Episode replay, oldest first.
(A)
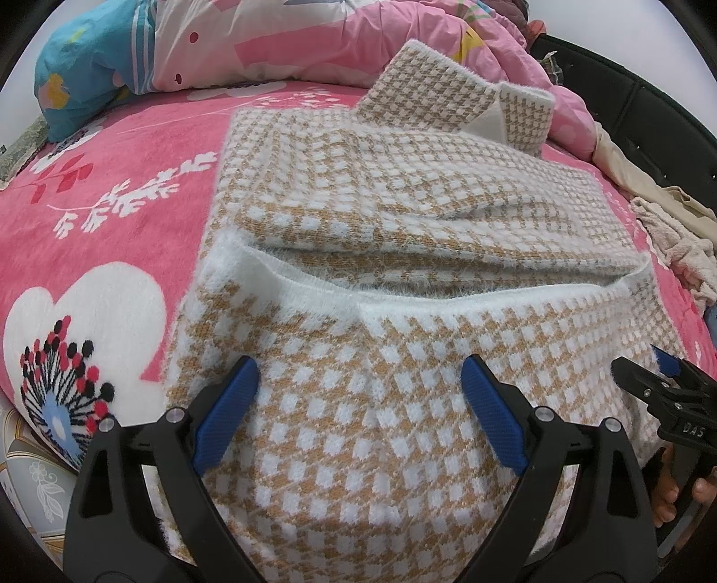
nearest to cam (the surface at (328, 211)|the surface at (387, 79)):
The surface at (328, 211).
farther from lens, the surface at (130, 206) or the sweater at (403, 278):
The surface at (130, 206).
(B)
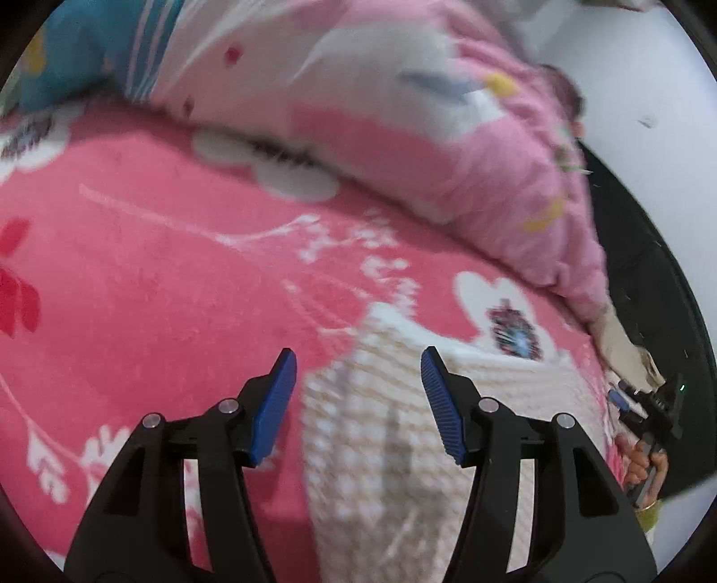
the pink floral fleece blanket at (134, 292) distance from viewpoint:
5.6 inches.
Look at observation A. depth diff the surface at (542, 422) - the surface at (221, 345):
-1.3 inches.
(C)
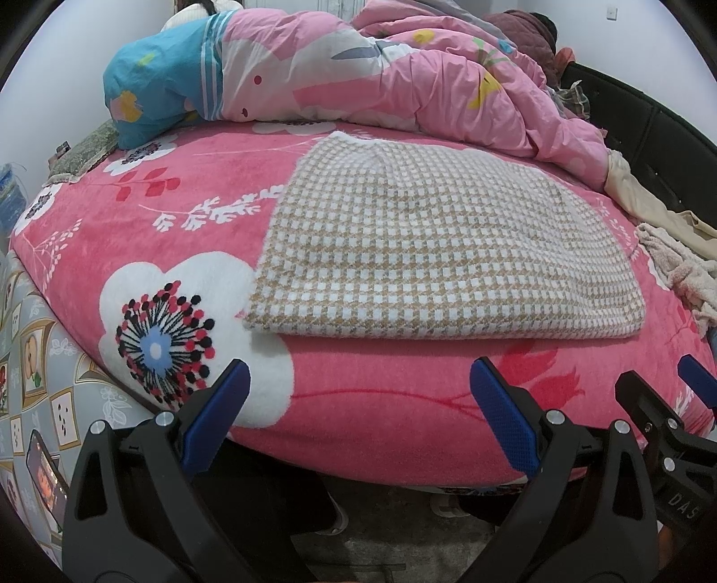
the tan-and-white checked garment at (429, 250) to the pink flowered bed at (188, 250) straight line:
9.9 inches.
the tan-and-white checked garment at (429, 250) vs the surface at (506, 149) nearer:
The tan-and-white checked garment at (429, 250).
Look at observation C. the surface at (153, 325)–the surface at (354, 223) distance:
8.5 inches.
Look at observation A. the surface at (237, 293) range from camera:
4.0 inches.
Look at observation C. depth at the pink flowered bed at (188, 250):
10.2 inches.
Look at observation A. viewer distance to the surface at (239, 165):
6.2 inches.
